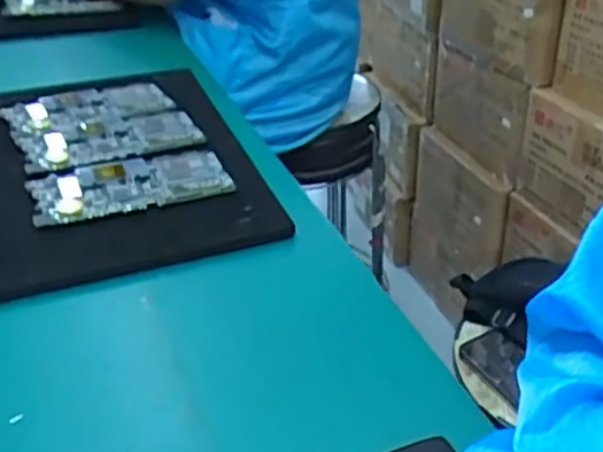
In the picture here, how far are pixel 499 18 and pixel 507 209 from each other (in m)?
0.328

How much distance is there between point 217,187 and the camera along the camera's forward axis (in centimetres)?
60.1

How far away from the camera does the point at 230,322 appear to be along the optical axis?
55.0 centimetres

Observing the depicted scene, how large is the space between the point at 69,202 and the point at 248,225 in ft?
0.466

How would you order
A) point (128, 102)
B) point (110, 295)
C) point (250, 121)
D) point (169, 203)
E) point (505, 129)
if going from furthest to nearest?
point (505, 129), point (250, 121), point (128, 102), point (169, 203), point (110, 295)

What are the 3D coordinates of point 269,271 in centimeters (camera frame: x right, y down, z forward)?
(-2.5, 3.5, 56.5)

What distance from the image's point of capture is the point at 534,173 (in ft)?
3.898

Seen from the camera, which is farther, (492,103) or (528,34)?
(492,103)

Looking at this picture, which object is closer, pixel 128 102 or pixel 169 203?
pixel 169 203

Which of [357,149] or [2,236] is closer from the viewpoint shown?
[2,236]

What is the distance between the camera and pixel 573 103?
1103 mm

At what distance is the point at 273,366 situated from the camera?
55.5cm

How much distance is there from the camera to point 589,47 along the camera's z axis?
1052 millimetres

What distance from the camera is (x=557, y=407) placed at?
1.119 feet

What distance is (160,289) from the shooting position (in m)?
0.528

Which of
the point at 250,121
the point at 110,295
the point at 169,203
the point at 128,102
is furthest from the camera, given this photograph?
the point at 250,121

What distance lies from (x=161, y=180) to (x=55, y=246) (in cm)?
10.2

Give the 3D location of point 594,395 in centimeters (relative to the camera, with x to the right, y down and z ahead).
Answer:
(14.1, 8.2, 34.5)

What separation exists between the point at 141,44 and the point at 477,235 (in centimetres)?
67.8

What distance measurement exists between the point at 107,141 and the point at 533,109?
2.496 feet

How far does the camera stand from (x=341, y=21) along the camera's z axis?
44.81 inches

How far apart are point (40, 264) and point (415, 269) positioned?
1283 millimetres

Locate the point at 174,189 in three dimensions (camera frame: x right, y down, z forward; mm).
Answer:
(-103, -29, 591)
